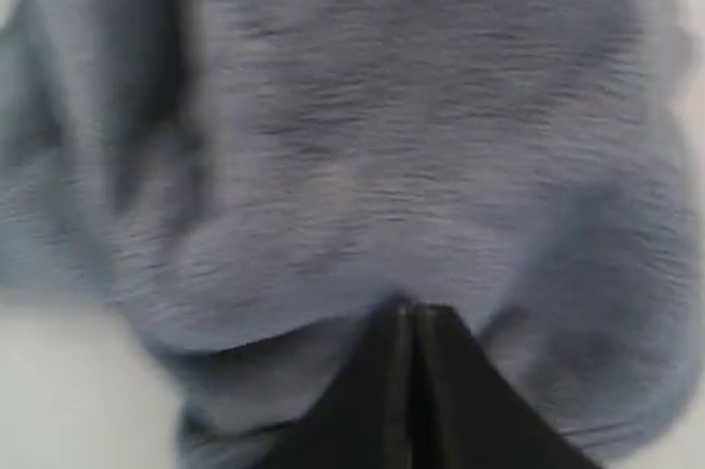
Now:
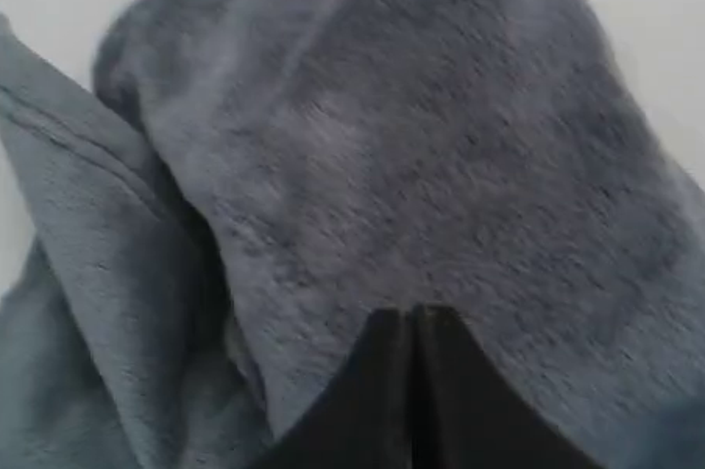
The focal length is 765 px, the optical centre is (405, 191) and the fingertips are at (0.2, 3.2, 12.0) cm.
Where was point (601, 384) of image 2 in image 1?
[516, 160]
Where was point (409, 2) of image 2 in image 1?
out of view
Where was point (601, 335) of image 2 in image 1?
[527, 114]
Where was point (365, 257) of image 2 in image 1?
[326, 14]
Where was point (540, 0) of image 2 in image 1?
out of view
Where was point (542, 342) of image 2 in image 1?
[470, 114]
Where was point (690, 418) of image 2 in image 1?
[593, 203]
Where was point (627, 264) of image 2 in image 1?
[570, 48]
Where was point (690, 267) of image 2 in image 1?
[630, 57]
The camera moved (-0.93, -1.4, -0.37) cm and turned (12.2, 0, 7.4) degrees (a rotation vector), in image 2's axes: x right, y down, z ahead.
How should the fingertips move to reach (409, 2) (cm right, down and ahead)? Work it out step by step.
Same point in image 1: out of view, so can't triangulate
Depth by eye ≈ 18.1 cm
Right of the camera = (x - centre x) × depth / focal length = (409 - 405) × 18.1 / 765 = 0.1 cm
Down from the camera = (y - centre y) × depth / focal length = (2 - 191) × 18.1 / 765 = -4.5 cm
Offset = (right, down, depth) - fingertips = (0.1, -4.5, 18.1) - (0.2, 3.2, 12.0) = (-0.1, -7.7, 6.1) cm
Would the fingertips close on that exact spot? no
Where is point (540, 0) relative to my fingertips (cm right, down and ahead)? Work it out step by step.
Same point in image 1: out of view, so can't triangulate
Depth by eye ≈ 17.1 cm
Right of the camera = (x - centre x) × depth / focal length = (540 - 405) × 17.1 / 765 = 3.0 cm
Down from the camera = (y - centre y) × depth / focal length = (0 - 191) × 17.1 / 765 = -4.3 cm
Offset = (right, down, depth) - fingertips = (3.0, -4.3, 17.1) - (0.2, 3.2, 12.0) = (2.8, -7.5, 5.1) cm
Would the fingertips close on that exact spot? no
